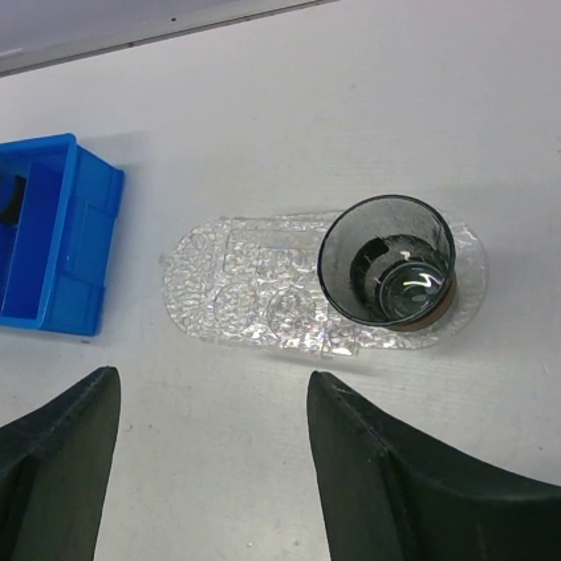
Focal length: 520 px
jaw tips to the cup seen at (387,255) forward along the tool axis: 7.8in
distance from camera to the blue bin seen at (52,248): 19.7in
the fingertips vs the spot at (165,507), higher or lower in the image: Higher
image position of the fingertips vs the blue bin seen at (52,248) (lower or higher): Lower
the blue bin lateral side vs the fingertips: Left
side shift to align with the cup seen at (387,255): 4.9in right
